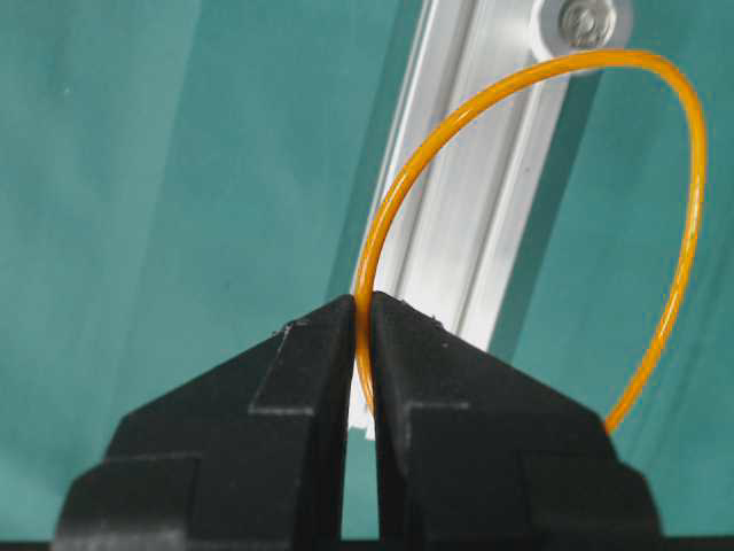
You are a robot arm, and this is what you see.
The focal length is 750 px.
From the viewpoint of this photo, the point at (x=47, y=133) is 30.1 cm away.
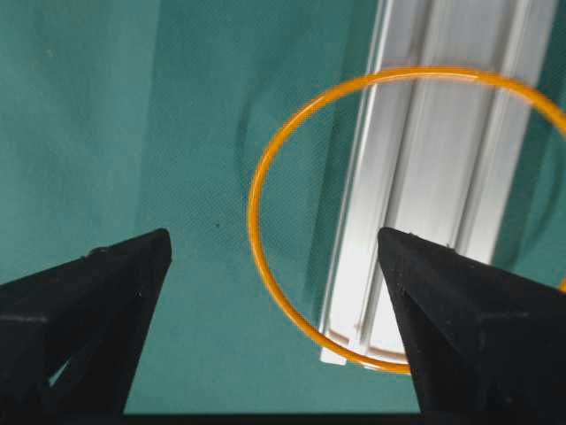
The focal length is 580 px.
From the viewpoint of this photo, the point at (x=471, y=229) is 22.8 cm away.
